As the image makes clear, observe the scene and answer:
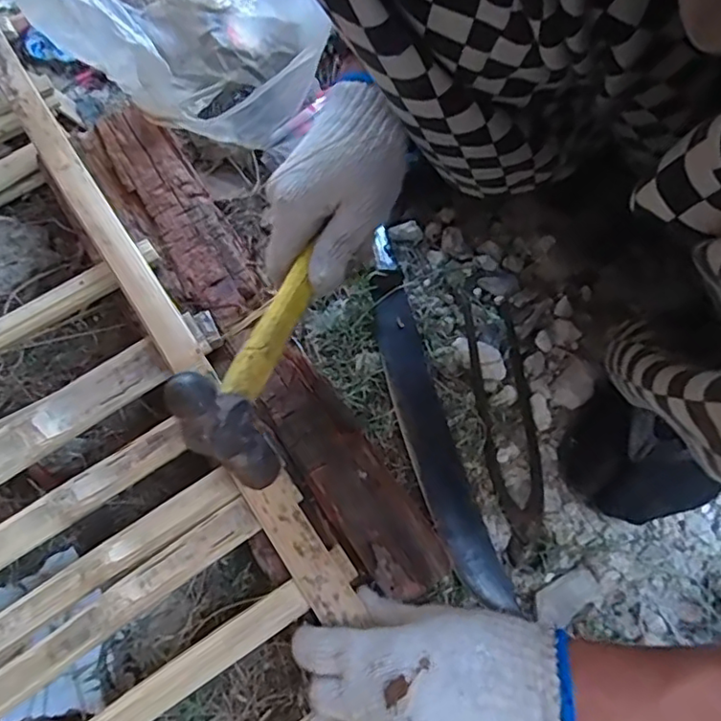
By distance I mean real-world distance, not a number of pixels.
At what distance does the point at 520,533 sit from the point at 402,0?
1.218 feet

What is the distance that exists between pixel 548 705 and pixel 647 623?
18.5cm

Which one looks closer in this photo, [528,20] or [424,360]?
[528,20]

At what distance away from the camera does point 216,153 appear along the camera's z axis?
1.887ft

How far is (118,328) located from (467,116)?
337mm

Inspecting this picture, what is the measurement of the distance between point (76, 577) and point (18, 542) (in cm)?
4.9

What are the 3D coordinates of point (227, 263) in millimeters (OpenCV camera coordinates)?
(-111, -80, 492)

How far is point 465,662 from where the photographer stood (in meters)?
0.328

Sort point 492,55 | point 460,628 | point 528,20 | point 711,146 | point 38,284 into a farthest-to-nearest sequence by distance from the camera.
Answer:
point 38,284
point 460,628
point 492,55
point 528,20
point 711,146

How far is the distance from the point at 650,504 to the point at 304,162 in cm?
36.4

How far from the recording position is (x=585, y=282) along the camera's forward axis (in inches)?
20.99

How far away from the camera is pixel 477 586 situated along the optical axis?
1.511 feet

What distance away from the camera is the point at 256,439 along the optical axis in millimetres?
348

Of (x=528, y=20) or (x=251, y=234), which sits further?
(x=251, y=234)

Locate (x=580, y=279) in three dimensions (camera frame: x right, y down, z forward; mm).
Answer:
(190, -71, 534)

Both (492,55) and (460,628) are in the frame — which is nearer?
(492,55)

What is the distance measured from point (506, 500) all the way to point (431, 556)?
8.5cm

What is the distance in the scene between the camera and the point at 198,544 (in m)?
0.407

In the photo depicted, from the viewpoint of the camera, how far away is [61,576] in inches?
15.76

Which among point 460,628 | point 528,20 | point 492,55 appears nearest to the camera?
point 528,20

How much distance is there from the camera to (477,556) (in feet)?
1.517

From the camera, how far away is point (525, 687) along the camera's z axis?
319 millimetres

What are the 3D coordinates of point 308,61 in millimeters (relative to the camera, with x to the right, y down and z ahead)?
(-46, -263, 522)
